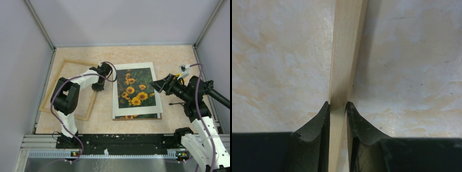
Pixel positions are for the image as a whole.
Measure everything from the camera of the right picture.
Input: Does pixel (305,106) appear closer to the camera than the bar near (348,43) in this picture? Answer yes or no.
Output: no
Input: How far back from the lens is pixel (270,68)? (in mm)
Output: 172 millimetres
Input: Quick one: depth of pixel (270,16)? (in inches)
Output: 5.4 inches
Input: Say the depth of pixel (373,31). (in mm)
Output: 119 millimetres
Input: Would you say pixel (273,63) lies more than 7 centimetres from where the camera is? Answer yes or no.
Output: yes
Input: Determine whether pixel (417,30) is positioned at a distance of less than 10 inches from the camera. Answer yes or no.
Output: yes
